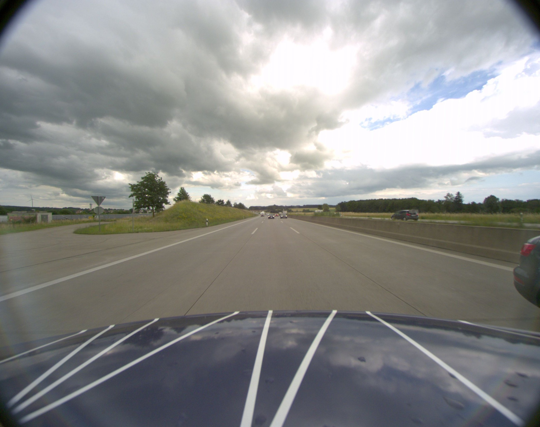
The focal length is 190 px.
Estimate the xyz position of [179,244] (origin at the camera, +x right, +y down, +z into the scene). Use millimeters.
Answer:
(-5340, 1682, 11057)

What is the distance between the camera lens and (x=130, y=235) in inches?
666

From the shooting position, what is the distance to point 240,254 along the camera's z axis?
7.89 meters

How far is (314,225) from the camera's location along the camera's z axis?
23.1 metres

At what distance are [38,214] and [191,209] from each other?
3881cm

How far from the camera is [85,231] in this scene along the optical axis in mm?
22072

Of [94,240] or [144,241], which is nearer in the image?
[144,241]

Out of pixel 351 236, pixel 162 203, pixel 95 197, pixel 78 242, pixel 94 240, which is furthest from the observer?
pixel 162 203

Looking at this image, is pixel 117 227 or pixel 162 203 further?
pixel 162 203

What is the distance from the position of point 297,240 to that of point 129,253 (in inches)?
338

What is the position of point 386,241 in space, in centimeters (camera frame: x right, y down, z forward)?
(597, 134, 978)

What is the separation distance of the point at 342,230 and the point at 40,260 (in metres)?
17.4

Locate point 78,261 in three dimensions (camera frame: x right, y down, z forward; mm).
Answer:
(-7600, 1807, 7491)

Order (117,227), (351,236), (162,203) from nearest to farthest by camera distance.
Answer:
(351,236) < (117,227) < (162,203)

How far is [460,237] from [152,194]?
142 feet

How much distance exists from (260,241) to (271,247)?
2211mm

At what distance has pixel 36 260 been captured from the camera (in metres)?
7.78

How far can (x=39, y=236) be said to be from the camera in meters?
17.4

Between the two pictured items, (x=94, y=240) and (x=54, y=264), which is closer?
(x=54, y=264)

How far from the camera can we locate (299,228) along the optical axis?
18766mm

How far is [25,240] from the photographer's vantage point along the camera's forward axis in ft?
48.1

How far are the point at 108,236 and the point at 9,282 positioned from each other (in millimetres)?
12832

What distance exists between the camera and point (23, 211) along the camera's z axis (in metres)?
43.9
